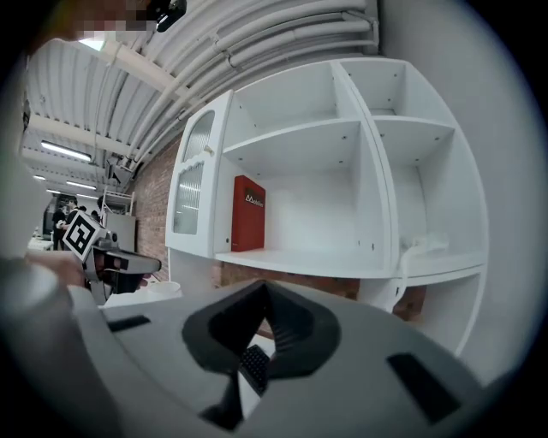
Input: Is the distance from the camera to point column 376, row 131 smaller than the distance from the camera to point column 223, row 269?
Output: yes
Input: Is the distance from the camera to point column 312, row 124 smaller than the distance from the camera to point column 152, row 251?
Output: yes
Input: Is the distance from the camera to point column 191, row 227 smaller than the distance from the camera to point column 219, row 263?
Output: yes
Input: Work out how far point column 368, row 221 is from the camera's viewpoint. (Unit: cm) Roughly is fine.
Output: 26
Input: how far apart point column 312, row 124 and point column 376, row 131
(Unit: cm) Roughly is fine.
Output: 14
